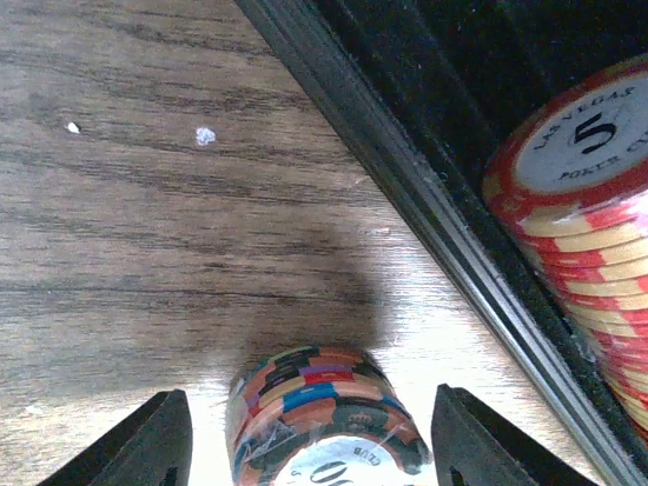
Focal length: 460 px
1. Tell me how far into the scene point <414, 208> sits, measured from the camera.
Approximately 3 inches.
2. Tell me how far into the scene point <164, 184> sits, measured from the camera.
Approximately 4 inches.
3. Quick one: depth of point <526, 310>?
Approximately 3 inches.
4. How far away does point <113, 110> sit from the point where this was shot?
Approximately 3 inches.
5. Point <157, 179> is how far from the camera?
Approximately 4 inches.
6. I'd like to know the distance between point <269, 179> and point <526, 310>.
Approximately 2 inches.
7. How far into the scene is point <171, 138>, counting from the camera?
Approximately 3 inches.
8. Is point <269, 179> more than 5 inches from where the picture was taken? Write 1 for yes and 0 for no.
0
